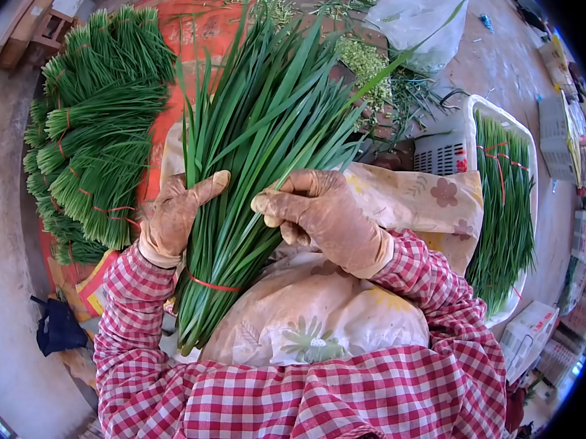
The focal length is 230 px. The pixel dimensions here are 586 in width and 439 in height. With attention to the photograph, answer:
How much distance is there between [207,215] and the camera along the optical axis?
221 mm

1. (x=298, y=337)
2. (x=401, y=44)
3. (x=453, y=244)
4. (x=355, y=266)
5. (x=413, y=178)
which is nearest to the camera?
(x=298, y=337)

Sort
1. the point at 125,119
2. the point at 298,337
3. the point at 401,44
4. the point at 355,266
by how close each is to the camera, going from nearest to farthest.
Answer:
the point at 298,337 → the point at 355,266 → the point at 401,44 → the point at 125,119

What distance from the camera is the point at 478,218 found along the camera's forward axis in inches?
13.95

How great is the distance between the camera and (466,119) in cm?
39.2

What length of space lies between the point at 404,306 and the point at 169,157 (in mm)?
350

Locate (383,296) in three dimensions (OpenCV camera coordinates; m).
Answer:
(0.095, 0.079, 0.211)

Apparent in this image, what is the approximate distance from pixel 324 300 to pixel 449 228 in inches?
12.07

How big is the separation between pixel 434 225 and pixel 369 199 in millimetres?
139

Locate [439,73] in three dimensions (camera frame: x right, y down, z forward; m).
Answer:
(0.686, -0.653, 0.697)

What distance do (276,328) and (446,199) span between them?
0.425m

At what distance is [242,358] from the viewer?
0.180 m

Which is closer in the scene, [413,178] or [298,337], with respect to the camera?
[298,337]

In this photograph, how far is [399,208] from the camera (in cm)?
40.6

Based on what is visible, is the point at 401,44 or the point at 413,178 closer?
the point at 413,178

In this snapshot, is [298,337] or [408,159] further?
[408,159]

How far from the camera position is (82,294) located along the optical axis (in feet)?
2.174

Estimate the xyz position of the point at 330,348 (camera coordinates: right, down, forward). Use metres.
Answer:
(0.035, 0.112, 0.171)

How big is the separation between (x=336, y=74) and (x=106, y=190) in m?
0.841

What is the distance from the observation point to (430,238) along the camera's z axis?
0.385 m

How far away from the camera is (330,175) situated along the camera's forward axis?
0.203 metres

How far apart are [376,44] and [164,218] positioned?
0.794 m

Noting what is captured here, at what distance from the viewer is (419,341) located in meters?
0.179
